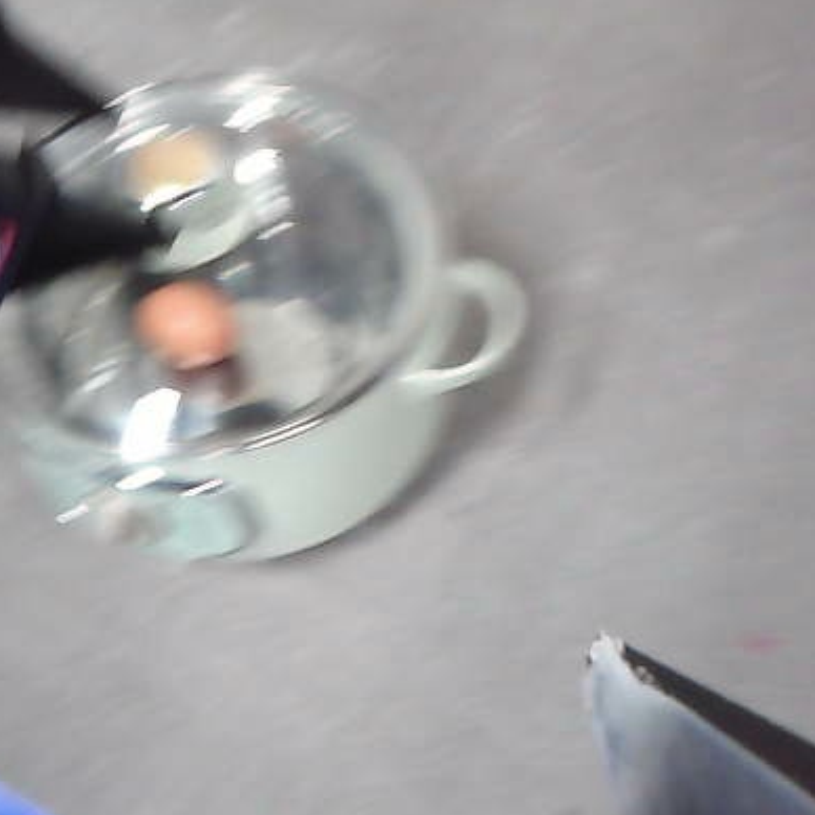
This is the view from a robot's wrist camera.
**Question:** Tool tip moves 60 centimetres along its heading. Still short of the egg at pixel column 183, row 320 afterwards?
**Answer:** Nope

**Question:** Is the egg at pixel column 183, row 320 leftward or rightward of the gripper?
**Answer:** Left, I think.

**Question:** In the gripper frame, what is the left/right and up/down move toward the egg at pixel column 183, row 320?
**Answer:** Move 4.8 centimetres to the left and 3.5 centimetres down.

